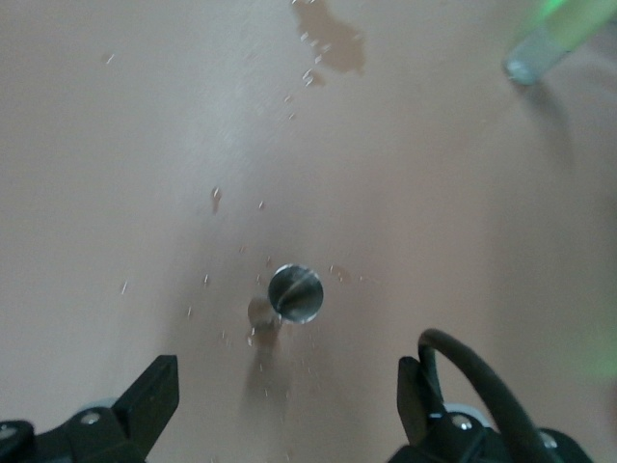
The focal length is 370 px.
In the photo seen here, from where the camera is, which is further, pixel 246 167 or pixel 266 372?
pixel 246 167

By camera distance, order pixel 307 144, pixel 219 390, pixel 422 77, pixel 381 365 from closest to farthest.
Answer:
1. pixel 219 390
2. pixel 381 365
3. pixel 307 144
4. pixel 422 77

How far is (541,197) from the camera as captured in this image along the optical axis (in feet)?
1.998

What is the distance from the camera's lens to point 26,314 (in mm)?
339

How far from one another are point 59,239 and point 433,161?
48.7 cm

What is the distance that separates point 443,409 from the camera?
115mm

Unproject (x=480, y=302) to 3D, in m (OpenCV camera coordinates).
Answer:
(0.229, 0.091, 0.504)

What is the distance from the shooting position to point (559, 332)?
0.530 m

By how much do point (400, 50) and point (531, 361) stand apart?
0.511m

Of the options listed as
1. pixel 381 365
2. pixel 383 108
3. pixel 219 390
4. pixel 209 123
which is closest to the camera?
pixel 219 390

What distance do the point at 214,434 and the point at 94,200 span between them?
0.875 ft

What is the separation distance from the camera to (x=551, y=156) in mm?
651

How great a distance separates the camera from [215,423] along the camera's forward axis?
0.359 m

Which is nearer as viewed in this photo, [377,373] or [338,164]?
[377,373]

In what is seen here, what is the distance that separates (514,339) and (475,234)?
0.150 m

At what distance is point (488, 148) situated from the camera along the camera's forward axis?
1.990 ft

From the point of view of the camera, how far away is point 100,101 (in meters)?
0.426

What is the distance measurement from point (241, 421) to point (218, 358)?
2.55 inches

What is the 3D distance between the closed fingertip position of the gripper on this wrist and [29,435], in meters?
0.093

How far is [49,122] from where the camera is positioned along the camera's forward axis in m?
0.401

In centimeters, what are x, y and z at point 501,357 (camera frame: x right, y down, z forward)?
(25.0, 16.0, 48.7)

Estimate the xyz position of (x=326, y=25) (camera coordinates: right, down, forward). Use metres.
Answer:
(0.023, -0.328, 0.580)

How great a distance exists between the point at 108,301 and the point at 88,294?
0.020 m

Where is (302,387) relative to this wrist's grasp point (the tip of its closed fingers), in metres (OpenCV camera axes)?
(0.000, 0.099, 0.232)

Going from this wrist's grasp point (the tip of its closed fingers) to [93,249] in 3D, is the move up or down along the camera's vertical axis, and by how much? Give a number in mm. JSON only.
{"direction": "up", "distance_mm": 48}

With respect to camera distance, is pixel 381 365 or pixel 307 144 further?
pixel 307 144

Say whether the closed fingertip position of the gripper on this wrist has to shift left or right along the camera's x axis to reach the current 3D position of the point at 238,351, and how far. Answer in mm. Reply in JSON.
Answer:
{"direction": "left", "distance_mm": 65}
